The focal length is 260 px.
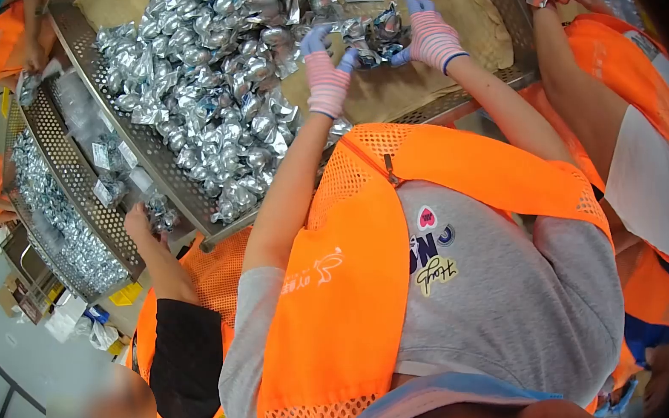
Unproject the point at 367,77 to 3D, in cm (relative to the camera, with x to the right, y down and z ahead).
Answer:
(7.1, -25.8, 46.6)

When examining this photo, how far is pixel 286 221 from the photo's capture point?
35.6 cm

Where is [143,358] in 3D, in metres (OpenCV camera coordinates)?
(-0.405, 0.324, 0.381)

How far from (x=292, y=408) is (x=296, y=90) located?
53.1 cm

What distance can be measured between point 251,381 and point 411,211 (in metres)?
0.220

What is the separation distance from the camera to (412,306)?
0.588 ft

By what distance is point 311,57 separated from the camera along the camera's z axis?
1.167ft

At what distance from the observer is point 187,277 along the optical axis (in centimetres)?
48.1

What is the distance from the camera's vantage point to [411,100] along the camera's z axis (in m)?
0.488

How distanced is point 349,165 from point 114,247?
77.3cm

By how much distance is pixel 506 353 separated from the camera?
0.420 feet

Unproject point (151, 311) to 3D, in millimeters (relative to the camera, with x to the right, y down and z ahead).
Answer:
(-391, 222, 430)

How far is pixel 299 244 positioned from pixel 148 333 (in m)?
0.438

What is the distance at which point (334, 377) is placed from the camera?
6.48 inches

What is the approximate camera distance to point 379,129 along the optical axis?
313 mm

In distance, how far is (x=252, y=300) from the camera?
0.273 m
